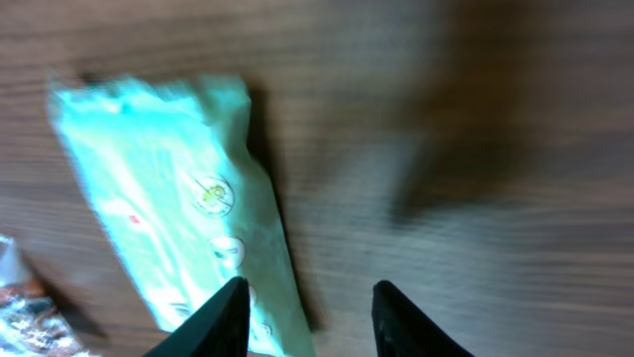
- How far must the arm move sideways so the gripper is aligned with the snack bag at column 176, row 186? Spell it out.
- Left four centimetres
